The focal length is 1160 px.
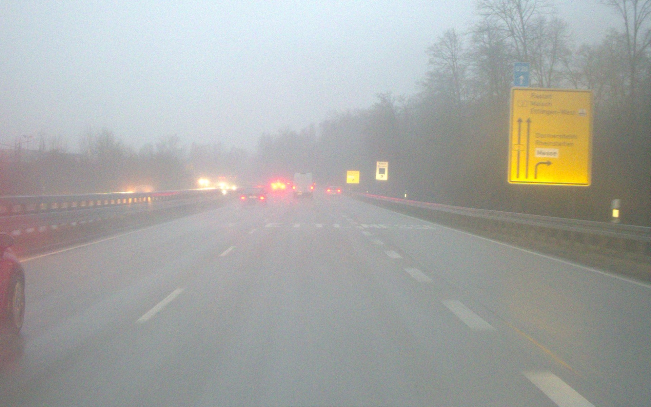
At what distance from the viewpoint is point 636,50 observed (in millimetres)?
41541

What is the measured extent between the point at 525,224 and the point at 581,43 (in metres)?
6.78

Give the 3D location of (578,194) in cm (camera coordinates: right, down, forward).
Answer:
(927, -18, 4227)

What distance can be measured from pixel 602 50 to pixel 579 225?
248 inches

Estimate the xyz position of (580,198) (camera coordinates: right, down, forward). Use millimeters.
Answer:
(9356, -47, 42237)

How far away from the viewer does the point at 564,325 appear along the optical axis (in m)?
42.2

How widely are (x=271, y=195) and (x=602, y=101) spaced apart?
35.2 meters

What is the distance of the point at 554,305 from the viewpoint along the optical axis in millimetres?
42242

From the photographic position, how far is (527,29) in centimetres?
4216

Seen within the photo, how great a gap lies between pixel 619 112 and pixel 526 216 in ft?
16.4

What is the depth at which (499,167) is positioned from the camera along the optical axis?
4246 centimetres

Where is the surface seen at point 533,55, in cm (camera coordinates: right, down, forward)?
(766, -519, 4225)

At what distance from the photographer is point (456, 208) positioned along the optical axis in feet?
140

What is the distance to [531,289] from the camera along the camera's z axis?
42.4 metres

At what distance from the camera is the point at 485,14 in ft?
139

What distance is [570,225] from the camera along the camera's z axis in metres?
42.3

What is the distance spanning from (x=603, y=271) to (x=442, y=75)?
362 inches

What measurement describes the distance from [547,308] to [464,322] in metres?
3.05
